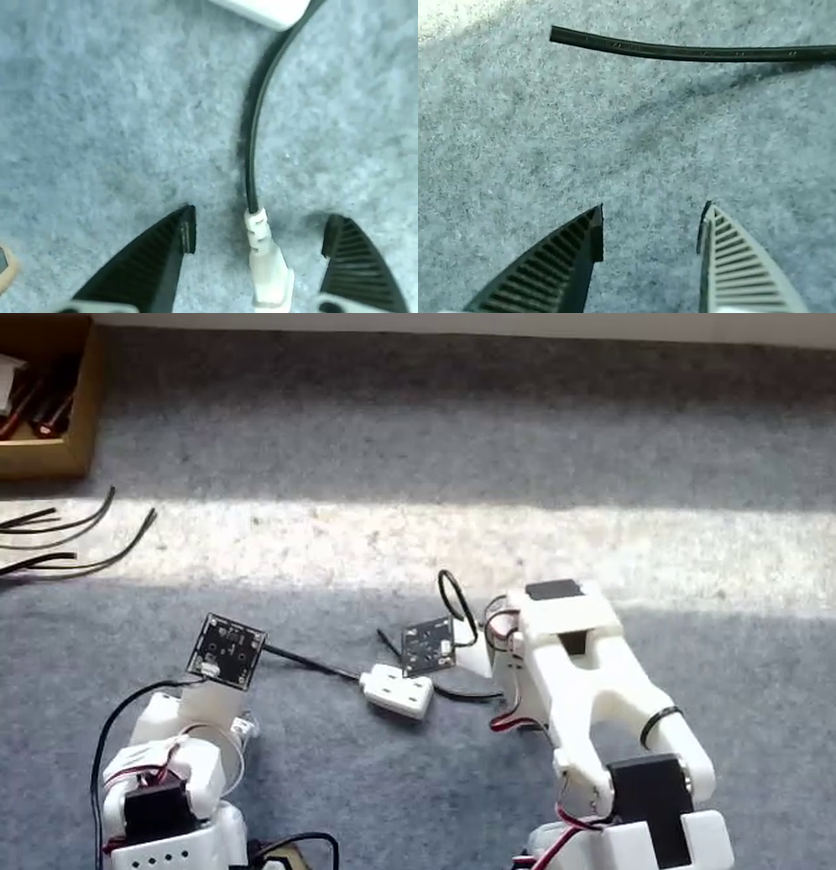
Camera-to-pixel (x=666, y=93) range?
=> The z-distance from the camera to pixel (x=666, y=93) is 14.4cm.
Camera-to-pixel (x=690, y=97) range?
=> The z-distance from the camera to pixel (x=690, y=97) is 14.1cm.
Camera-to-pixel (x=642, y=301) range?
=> The z-distance from the camera to pixel (x=642, y=301) is 13.8cm.
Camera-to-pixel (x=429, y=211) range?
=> The z-distance from the camera to pixel (x=429, y=211) is 17.3cm.
